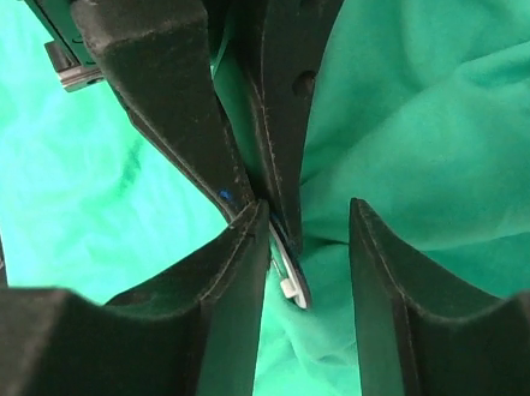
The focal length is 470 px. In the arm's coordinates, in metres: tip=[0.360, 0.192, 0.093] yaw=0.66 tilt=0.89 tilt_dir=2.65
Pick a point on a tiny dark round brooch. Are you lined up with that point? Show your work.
Tiny dark round brooch: pixel (292, 282)
Spot straight below the gripper: (359, 189)
Offset right in the image ≈ -0.009 m
Offset up in the image ≈ -0.027 m
Image right, in the arm's axes = (cos(yaw), sin(yaw)) = (cos(0.66), sin(0.66)) = (0.790, 0.613)
Image up, in the arm's axes = (-sin(yaw), cos(yaw)) = (-0.613, 0.790)
Move = offset right × image right + offset up × image up = -0.009 × (0.790, 0.613) + (-0.027) × (-0.613, 0.790) = (0.009, -0.027) m
New position = tip + move = (0.360, 0.192) + (0.009, -0.027) = (0.369, 0.165) m
Distance to move = √(0.009² + (-0.027)²) = 0.028 m
Lined up (within 0.02 m)? 0.028 ≥ 0.02, so no
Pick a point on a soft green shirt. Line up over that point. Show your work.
Soft green shirt: pixel (505, 96)
Spot straight below the gripper: (359, 189)
Offset right in the image ≈ 0.052 m
Offset up in the image ≈ 0.036 m
Image right, in the arm's axes = (cos(yaw), sin(yaw)) = (cos(0.66), sin(0.66)) = (0.790, 0.613)
Image up, in the arm's axes = (-sin(yaw), cos(yaw)) = (-0.613, 0.790)
Move = offset right × image right + offset up × image up = 0.052 × (0.790, 0.613) + 0.036 × (-0.613, 0.790) = (0.019, 0.060) m
New position = tip + move = (0.360, 0.192) + (0.019, 0.060) = (0.379, 0.252) m
Distance to move = √(0.019² + 0.060²) = 0.063 m
Lined up to begin with (within 0.02 m)? 0.063 ≥ 0.02, so no
